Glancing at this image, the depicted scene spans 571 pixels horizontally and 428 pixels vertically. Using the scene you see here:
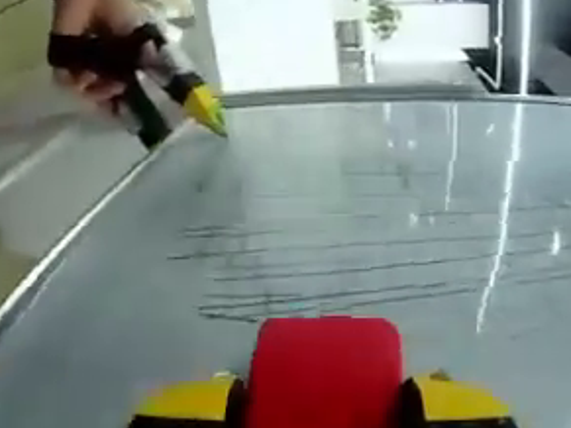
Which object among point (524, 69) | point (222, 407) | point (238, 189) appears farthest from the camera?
point (524, 69)

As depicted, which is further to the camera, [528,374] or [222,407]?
[528,374]

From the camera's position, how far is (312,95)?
0.413 meters

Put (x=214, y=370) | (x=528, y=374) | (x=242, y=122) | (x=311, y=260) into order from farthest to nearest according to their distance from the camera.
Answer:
(x=242, y=122) > (x=311, y=260) > (x=214, y=370) > (x=528, y=374)

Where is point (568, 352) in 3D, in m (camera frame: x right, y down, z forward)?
(0.108, 0.056, 0.127)

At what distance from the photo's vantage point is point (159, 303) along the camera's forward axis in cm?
18.6

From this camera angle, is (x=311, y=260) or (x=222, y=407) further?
(x=311, y=260)

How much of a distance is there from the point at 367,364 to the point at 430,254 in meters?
0.097

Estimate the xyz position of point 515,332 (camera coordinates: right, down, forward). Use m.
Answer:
(0.090, 0.049, 0.142)

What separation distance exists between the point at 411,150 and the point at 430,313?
0.162 m

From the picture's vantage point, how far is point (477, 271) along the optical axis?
17.5 cm

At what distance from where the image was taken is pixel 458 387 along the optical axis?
0.311 ft

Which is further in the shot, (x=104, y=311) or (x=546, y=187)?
(x=546, y=187)

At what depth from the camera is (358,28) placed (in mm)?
3628

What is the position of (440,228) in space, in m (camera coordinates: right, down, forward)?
(0.081, 0.008, 0.207)

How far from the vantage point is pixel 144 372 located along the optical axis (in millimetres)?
152

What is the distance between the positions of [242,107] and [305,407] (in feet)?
1.198

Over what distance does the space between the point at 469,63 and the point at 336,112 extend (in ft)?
19.476

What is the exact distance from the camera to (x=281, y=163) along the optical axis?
29.4 centimetres

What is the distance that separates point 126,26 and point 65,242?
201mm

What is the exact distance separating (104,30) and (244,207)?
221 mm

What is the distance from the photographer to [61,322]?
0.178 meters

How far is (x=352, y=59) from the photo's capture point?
3861mm
